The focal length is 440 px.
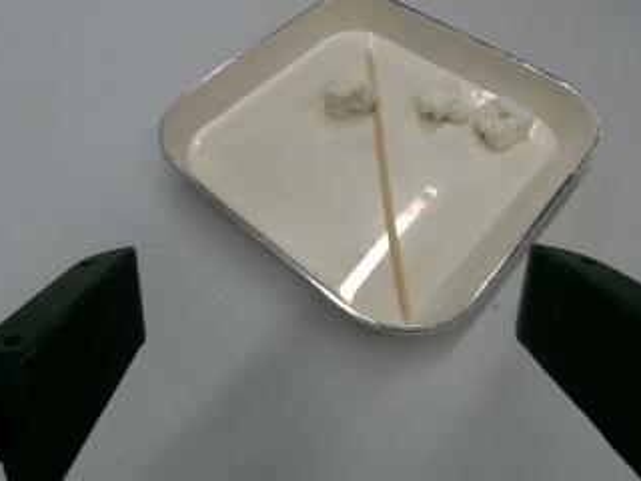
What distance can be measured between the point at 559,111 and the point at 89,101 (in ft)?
0.745

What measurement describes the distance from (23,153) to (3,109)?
36 mm

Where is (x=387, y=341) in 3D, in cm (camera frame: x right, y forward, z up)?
(2.4, 15.8, -3.6)

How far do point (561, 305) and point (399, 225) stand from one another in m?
0.096

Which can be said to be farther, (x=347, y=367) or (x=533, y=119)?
(x=533, y=119)

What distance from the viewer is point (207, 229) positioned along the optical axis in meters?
0.177

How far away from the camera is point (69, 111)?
208 millimetres

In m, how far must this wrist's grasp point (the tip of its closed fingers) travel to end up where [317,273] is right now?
0.055

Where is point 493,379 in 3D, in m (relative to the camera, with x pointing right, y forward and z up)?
(0.059, 0.153, -0.048)

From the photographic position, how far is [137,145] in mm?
199

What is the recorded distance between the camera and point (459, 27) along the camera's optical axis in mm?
252

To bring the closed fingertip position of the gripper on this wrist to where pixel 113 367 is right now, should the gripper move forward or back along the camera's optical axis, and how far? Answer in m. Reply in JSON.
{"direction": "back", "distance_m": 0.034}

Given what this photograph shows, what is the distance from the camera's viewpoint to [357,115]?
21.1 centimetres

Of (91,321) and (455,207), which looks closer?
(91,321)

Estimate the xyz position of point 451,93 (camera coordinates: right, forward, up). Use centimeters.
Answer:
(6.0, 20.6, 6.8)

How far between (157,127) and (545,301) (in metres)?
0.182

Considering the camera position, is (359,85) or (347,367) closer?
(347,367)

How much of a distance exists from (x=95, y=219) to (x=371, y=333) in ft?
0.405

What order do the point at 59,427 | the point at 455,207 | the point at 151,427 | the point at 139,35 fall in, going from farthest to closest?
the point at 139,35
the point at 455,207
the point at 151,427
the point at 59,427

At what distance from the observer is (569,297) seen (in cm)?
8.5

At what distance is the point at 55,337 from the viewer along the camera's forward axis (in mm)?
61

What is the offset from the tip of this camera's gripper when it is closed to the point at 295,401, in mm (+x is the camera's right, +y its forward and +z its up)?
(-9, 32, -48)

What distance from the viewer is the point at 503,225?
18.3 centimetres

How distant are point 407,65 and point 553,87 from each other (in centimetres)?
6.9

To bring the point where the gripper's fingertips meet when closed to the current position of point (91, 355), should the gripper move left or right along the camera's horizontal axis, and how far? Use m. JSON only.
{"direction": "left", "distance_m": 0.040}

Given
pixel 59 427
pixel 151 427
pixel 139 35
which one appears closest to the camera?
pixel 59 427

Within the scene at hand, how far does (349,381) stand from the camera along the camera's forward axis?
15.0 cm
